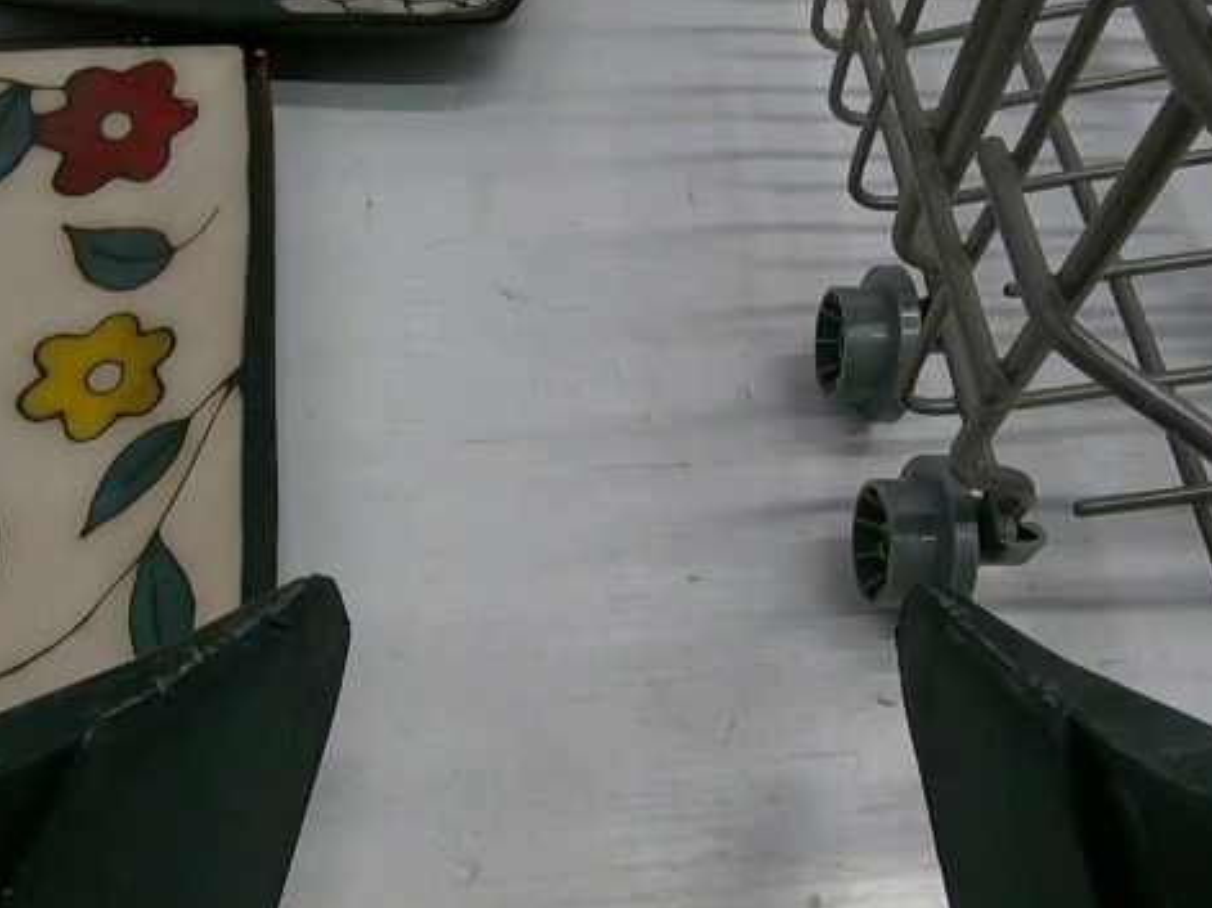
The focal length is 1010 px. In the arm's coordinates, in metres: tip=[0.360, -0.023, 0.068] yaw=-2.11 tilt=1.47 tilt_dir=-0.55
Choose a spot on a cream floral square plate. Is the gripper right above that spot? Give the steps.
Cream floral square plate: at (29, 351)
Spot straight below the gripper: (597, 743)
Error right in the image: about -0.130 m
Error up in the image: about 0.082 m
Image right, in the arm's axes = (cos(yaw), sin(yaw)) = (cos(-2.11), sin(-2.11)) = (-0.513, -0.858)
Image up, in the arm's axes = (-sin(yaw), cos(yaw)) = (0.858, -0.513)
Move = error right * image right + error up * image up = -0.130 * (-0.513, -0.858) + 0.082 * (0.858, -0.513) = (0.137, 0.069) m
New position = tip + move = (0.360, -0.023) + (0.137, 0.069) = (0.497, 0.046) m
Distance to move = sqrt(0.137^2 + 0.069^2) = 0.153 m
Lined up (within 0.02 m)? 0.153 >= 0.02, so no
